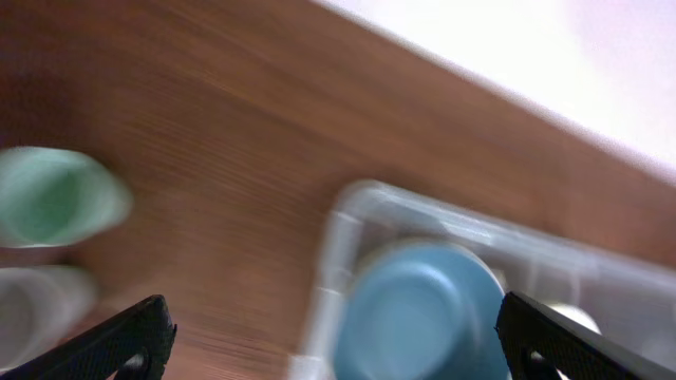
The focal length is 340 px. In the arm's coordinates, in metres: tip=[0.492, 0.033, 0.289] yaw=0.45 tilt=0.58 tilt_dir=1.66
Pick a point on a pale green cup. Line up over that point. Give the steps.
Pale green cup: pixel (64, 198)
Spot straight below the gripper: (277, 242)
Gap right in the picture ≈ -0.202 m
Gap up in the picture ≈ 0.043 m
Picture right, in the arm's axes = (cos(yaw), sin(yaw)) = (cos(0.45), sin(0.45)) = (0.900, 0.435)
Picture up, in the arm's axes = (-sin(yaw), cos(yaw)) = (-0.435, 0.900)
Move = gap right × picture right + gap up × picture up = -0.202 × (0.900, 0.435) + 0.043 × (-0.435, 0.900) = (-0.201, -0.049) m
Goal = tip + move = (0.492, 0.033) + (-0.201, -0.049) = (0.291, -0.016) m
Length of the move = √((-0.201)² + (-0.049)²) = 0.207 m
Lined up already (within 0.02 m)? 0.207 ≥ 0.02, so no
